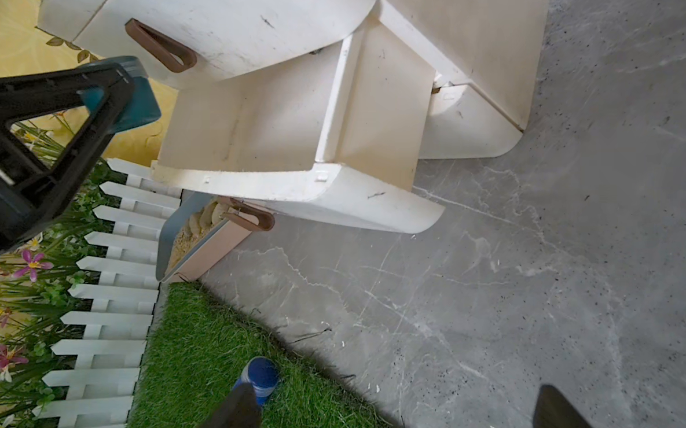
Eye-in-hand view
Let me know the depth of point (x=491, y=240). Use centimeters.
26.8 centimeters.
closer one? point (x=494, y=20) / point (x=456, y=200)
Point (x=494, y=20).
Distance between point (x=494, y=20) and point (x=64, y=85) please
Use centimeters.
24.9 centimeters.
